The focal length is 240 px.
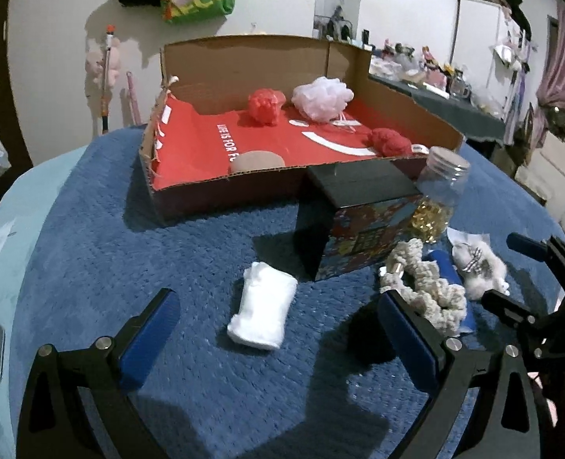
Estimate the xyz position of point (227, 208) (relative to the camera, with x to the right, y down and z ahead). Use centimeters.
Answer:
(-4.6, -1.7, 19.9)

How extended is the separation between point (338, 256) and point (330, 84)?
307mm

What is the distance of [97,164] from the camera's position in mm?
250

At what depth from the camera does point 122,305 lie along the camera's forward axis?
0.420 ft

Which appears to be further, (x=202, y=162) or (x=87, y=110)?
(x=87, y=110)

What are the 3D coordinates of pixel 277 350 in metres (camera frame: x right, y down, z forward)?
(-0.002, 0.067, 0.122)

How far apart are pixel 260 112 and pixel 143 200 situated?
0.197 meters

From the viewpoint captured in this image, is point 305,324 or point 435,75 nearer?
point 305,324

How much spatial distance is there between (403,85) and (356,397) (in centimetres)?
109.1

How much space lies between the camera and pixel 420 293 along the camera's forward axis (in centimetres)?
13.5

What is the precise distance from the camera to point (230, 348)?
120mm

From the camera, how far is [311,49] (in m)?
0.332

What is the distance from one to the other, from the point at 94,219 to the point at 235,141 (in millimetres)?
193

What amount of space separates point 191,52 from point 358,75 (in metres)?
0.306

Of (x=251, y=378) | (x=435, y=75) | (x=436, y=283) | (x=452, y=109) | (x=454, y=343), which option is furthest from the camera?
(x=435, y=75)

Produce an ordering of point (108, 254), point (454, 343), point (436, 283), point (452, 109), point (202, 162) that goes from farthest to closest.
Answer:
point (452, 109), point (202, 162), point (108, 254), point (436, 283), point (454, 343)

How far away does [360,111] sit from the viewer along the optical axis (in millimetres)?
398

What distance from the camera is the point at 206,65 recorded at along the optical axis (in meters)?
0.300

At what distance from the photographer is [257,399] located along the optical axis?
10.1cm

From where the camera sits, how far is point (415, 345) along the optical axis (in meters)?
0.071

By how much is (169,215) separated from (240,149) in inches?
5.25

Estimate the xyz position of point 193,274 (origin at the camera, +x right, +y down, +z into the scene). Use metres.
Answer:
(-0.060, 0.030, 0.152)

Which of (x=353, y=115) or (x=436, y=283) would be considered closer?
(x=436, y=283)
